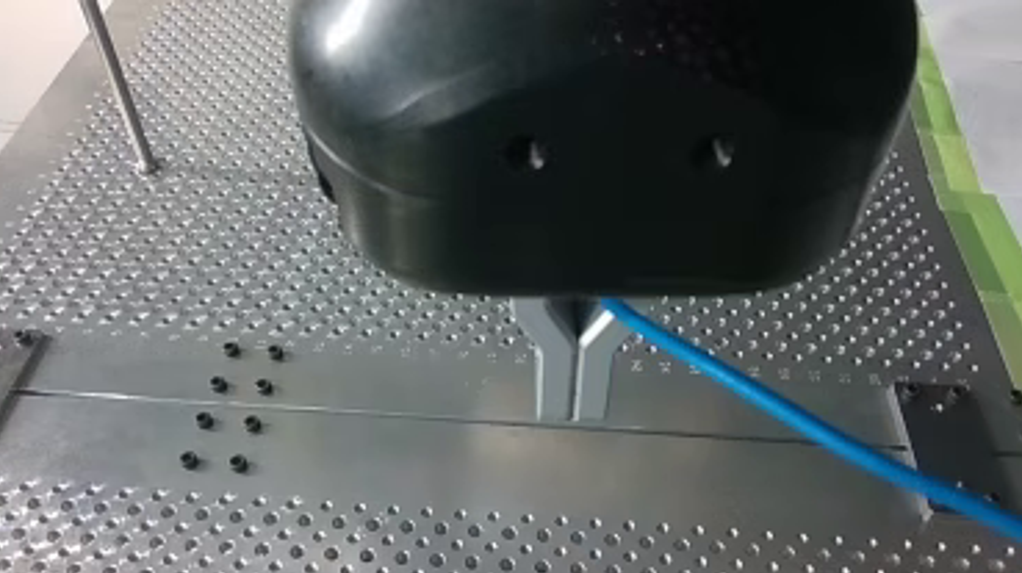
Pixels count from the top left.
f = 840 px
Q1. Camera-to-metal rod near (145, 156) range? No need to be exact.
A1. I'd estimate 69 centimetres.

